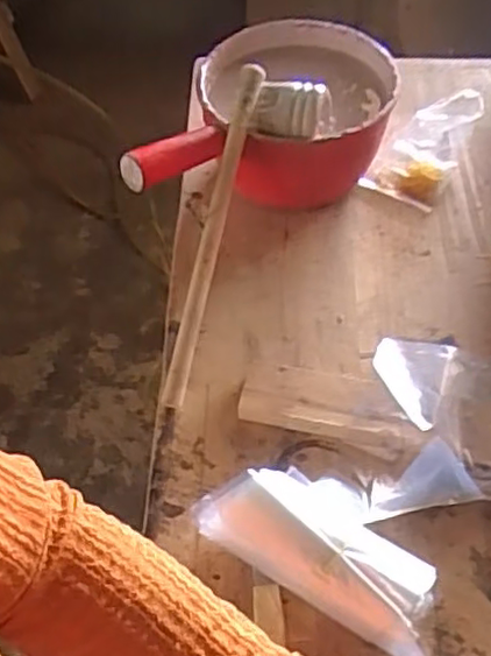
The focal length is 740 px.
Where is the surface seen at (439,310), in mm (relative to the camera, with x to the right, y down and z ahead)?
(177, -13, 700)

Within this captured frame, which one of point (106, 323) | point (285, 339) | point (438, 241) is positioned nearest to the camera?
point (285, 339)

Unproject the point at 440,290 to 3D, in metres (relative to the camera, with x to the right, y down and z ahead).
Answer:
(0.181, -0.031, 0.716)

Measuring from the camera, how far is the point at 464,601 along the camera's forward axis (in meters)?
0.53

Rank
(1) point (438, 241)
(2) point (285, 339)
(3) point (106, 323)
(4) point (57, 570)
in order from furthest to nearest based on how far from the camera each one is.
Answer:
(3) point (106, 323)
(1) point (438, 241)
(2) point (285, 339)
(4) point (57, 570)

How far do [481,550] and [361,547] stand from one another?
104mm

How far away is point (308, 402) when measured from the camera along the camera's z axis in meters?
0.61

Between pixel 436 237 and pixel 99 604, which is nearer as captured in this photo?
pixel 99 604

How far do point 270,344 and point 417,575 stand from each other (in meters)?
0.25

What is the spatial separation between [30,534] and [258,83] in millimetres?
484

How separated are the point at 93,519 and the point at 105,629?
5.7 centimetres

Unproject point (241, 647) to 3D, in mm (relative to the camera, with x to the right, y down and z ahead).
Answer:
(-2, 168, 374)

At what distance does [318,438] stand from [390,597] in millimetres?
157

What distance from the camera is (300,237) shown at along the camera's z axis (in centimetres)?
75.7

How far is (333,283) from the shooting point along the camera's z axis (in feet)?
2.35

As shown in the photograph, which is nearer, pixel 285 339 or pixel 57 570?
pixel 57 570

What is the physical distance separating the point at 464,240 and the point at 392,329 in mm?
134

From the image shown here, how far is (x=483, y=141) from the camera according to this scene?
84.6 centimetres

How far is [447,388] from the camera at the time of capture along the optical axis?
0.62m

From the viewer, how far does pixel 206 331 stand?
0.68 m

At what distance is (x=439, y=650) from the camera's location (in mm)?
503

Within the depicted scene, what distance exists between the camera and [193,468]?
591mm

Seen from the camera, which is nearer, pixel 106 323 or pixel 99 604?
pixel 99 604
